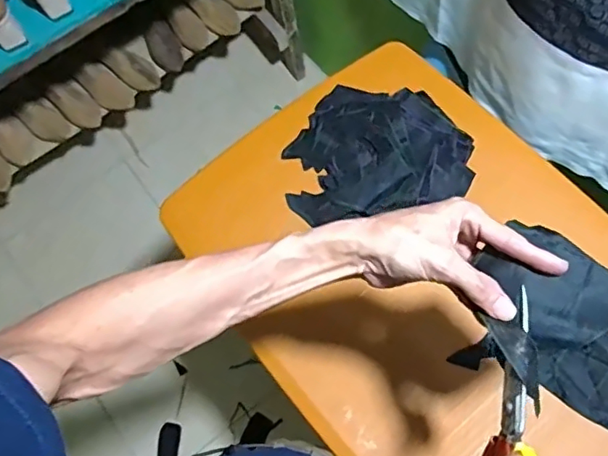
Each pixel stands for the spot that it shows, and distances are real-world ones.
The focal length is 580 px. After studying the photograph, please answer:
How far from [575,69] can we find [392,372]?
463mm

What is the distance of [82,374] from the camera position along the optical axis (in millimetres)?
410

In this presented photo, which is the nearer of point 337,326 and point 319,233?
point 319,233

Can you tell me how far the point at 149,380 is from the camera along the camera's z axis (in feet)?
4.859

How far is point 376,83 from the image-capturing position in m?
0.887

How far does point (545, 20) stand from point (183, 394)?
3.974 ft

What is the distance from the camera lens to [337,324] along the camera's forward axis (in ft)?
2.474

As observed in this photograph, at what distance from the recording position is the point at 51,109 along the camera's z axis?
5.189 feet

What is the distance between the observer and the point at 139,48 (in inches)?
63.32

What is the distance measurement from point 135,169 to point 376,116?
111.2cm

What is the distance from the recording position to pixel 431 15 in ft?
3.352

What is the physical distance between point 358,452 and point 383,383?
9.3 centimetres

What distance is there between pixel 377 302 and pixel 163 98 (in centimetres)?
133.4

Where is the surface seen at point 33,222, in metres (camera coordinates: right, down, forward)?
(-0.799, -0.015, 1.802)

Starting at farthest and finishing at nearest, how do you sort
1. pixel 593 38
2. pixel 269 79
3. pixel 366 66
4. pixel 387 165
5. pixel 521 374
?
pixel 269 79 > pixel 366 66 > pixel 387 165 > pixel 593 38 > pixel 521 374

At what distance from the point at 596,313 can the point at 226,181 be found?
582 millimetres

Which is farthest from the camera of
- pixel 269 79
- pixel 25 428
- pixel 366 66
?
pixel 269 79

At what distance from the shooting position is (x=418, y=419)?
70.8cm

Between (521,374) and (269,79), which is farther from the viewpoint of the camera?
(269,79)

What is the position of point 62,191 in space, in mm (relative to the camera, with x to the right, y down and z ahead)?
(-723, -109, 1823)

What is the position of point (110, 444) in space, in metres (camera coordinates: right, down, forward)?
(-0.463, 0.526, 1.430)

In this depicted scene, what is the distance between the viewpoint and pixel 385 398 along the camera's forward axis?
28.65 inches

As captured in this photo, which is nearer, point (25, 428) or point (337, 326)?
point (25, 428)
